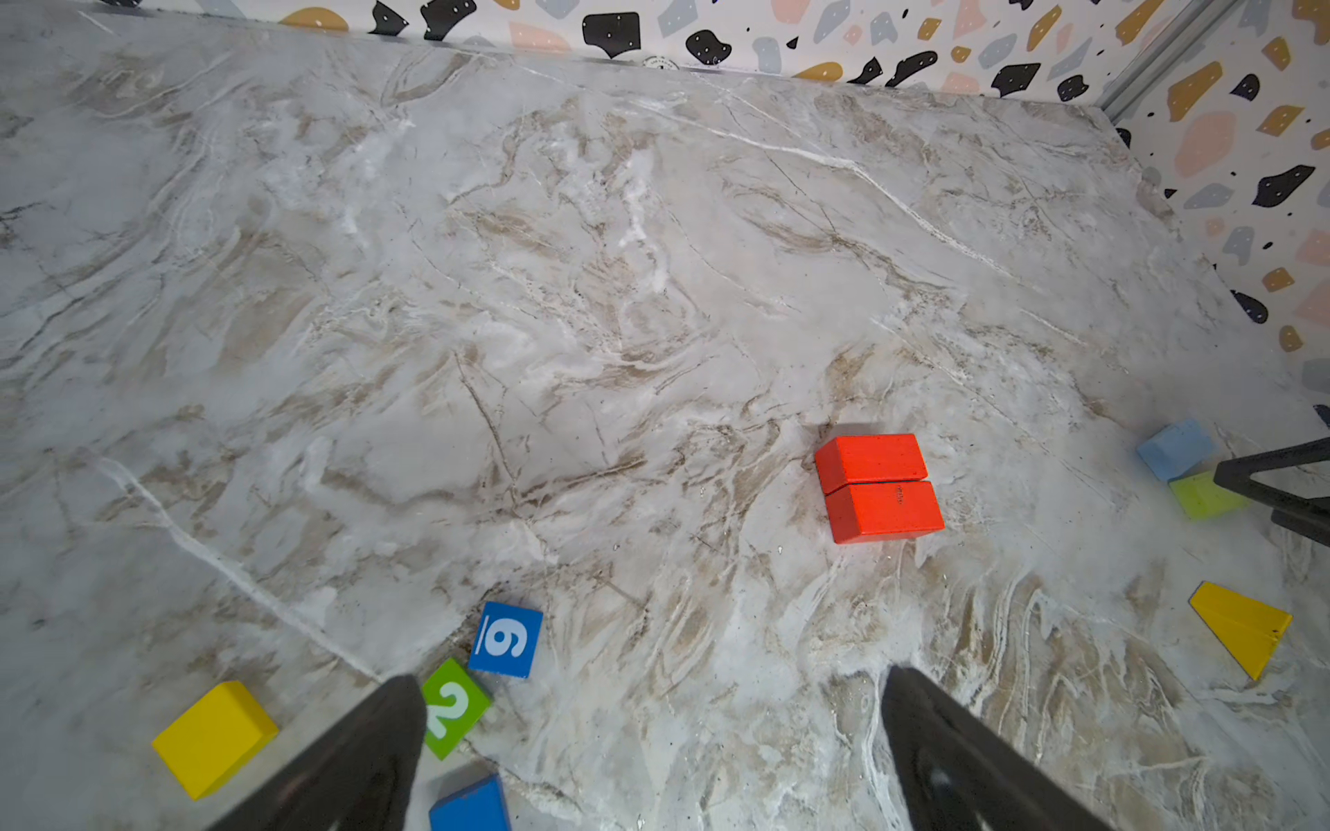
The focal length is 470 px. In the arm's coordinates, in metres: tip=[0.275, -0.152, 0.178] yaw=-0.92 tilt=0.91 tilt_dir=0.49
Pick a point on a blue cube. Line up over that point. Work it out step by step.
Blue cube: at (510, 627)
Going straight down, the gripper lands at: (588, 684)
Gap right in the picture ≈ -0.042 m
Gap up in the picture ≈ 0.026 m
Picture right, in the arm's axes = (cos(yaw), sin(yaw)) = (cos(-0.92), sin(-0.92)) = (0.606, -0.796)
Picture up, in the arm's axes = (-sin(yaw), cos(yaw)) = (0.796, 0.606)
Move = gap right × picture right + gap up × picture up = -0.042 × (0.606, -0.796) + 0.026 × (0.796, 0.606) = (-0.005, 0.049) m
New position = tip + move = (0.275, -0.152) + (-0.005, 0.049) = (0.270, -0.103) m
Length of the move = √((-0.005)² + 0.049²) = 0.049 m
Lined up before the move (within 0.02 m)? 0.049 ≥ 0.02, so no
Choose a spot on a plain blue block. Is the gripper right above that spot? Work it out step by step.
Plain blue block: at (482, 794)
Going straight down, the gripper lands at: (588, 684)
Gap right in the picture ≈ -0.047 m
Gap up in the picture ≈ -0.041 m
Picture right, in the arm's axes = (cos(yaw), sin(yaw)) = (cos(-0.92), sin(-0.92)) = (0.606, -0.796)
Picture up, in the arm's axes = (-sin(yaw), cos(yaw)) = (0.796, 0.606)
Move = gap right × picture right + gap up × picture up = -0.047 × (0.606, -0.796) + (-0.041) × (0.796, 0.606) = (-0.061, 0.013) m
New position = tip + move = (0.275, -0.152) + (-0.061, 0.013) = (0.214, -0.139) m
Length of the move = √((-0.061)² + 0.013²) = 0.062 m
Lined up (within 0.02 m)? 0.062 ≥ 0.02, so no
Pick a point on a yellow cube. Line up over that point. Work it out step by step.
Yellow cube: at (224, 728)
Going straight down, the gripper lands at: (588, 684)
Gap right in the picture ≈ -0.157 m
Gap up in the picture ≈ -0.013 m
Picture right, in the arm's axes = (cos(yaw), sin(yaw)) = (cos(-0.92), sin(-0.92)) = (0.606, -0.796)
Picture up, in the arm's axes = (-sin(yaw), cos(yaw)) = (0.796, 0.606)
Move = gap right × picture right + gap up × picture up = -0.157 × (0.606, -0.796) + (-0.013) × (0.796, 0.606) = (-0.105, 0.117) m
New position = tip + move = (0.275, -0.152) + (-0.105, 0.117) = (0.170, -0.035) m
Length of the move = √((-0.105)² + 0.117²) = 0.157 m
Lined up before the move (within 0.02 m)? 0.157 ≥ 0.02, so no
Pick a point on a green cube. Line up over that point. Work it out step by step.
Green cube: at (454, 699)
Going straight down, the gripper lands at: (588, 684)
Gap right in the picture ≈ -0.064 m
Gap up in the picture ≈ -0.005 m
Picture right, in the arm's axes = (cos(yaw), sin(yaw)) = (cos(-0.92), sin(-0.92)) = (0.606, -0.796)
Picture up, in the arm's axes = (-sin(yaw), cos(yaw)) = (0.796, 0.606)
Move = gap right × picture right + gap up × picture up = -0.064 × (0.606, -0.796) + (-0.005) × (0.796, 0.606) = (-0.043, 0.048) m
New position = tip + move = (0.275, -0.152) + (-0.043, 0.048) = (0.232, -0.104) m
Length of the move = √((-0.043)² + 0.048²) = 0.064 m
Lined up before the move (within 0.02 m)? 0.064 ≥ 0.02, so no
